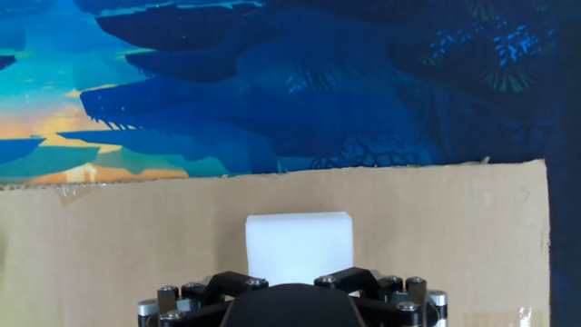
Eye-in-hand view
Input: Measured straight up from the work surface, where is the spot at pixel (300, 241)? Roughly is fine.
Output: 4 centimeters
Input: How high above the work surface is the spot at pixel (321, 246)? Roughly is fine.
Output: 4 centimeters
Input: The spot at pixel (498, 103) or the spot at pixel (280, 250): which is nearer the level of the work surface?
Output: the spot at pixel (498, 103)
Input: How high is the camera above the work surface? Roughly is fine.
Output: 30 centimeters
